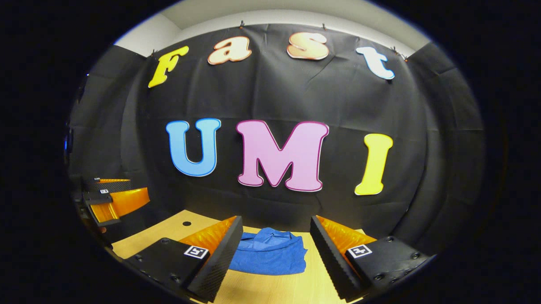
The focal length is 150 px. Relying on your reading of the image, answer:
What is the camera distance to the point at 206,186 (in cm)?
64.7

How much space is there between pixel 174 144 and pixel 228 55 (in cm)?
58.4

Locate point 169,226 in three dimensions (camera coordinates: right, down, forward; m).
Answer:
(-0.576, 0.480, 0.550)

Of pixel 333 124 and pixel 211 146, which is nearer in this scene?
pixel 333 124

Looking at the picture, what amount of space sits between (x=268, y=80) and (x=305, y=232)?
850 mm

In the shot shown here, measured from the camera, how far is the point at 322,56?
1.599 ft

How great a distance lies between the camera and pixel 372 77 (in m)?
0.45

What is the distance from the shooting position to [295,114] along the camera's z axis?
0.53 meters

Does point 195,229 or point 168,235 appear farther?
point 195,229

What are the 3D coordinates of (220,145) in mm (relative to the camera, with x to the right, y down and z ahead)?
(-222, -34, 599)

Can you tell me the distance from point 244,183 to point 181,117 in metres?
0.49

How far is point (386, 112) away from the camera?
1.510 ft

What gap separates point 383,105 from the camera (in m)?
0.46

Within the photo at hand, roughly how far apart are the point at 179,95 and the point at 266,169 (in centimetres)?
61.4

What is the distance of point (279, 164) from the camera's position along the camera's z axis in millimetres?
560

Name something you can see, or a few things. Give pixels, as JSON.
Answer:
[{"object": "table", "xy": [268, 289]}]

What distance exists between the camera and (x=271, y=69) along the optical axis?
0.52 meters
